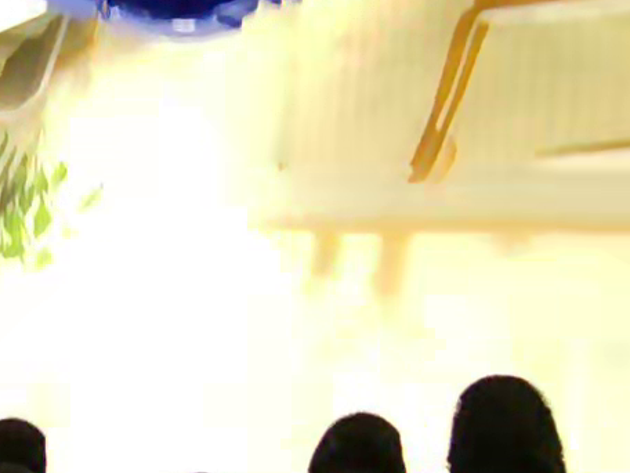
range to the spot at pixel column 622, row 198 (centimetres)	55.3
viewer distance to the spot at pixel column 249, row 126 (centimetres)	69.4
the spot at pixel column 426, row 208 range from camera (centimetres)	61.3
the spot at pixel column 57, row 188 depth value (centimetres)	71.9
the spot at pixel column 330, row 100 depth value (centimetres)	67.7
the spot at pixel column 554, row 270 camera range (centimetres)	55.3
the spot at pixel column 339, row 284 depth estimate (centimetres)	62.5
